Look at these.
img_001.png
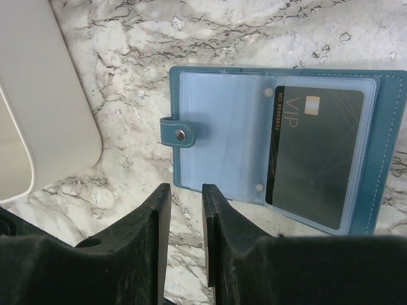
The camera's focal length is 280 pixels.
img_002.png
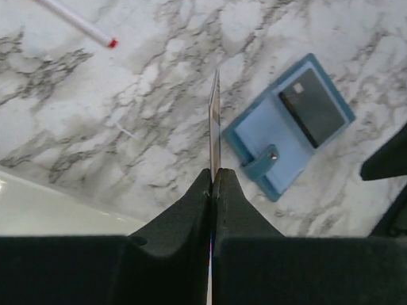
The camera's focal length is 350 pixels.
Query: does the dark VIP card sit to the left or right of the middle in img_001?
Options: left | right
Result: right
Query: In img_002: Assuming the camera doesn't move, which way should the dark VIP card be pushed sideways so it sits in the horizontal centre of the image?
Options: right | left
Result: left
